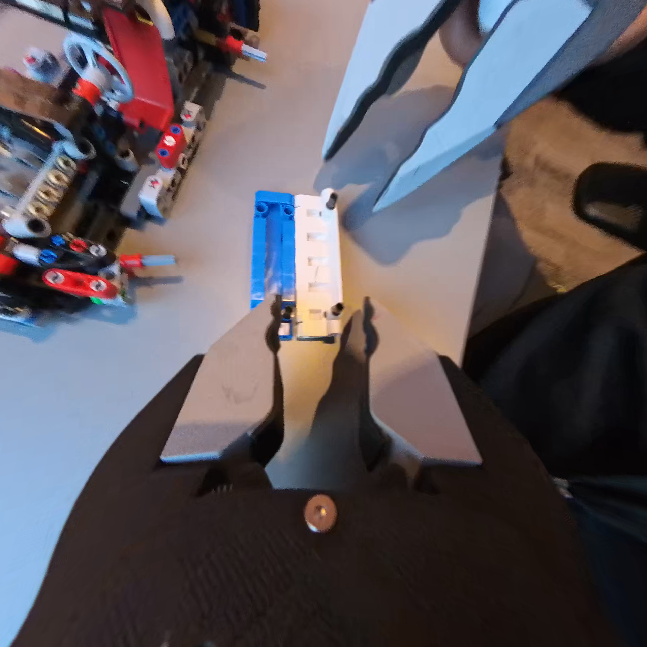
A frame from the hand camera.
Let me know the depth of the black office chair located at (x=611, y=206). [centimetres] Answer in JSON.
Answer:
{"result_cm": 26.4}
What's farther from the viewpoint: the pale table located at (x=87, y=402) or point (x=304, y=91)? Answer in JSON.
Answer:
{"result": "point (x=304, y=91)"}
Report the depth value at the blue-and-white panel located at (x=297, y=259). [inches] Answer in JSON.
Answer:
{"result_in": 6.1}
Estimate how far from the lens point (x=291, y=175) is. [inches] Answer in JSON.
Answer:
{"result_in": 7.0}
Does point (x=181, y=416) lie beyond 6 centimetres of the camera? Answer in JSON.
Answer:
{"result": true}
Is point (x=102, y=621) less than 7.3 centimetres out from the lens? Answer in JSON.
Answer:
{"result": true}
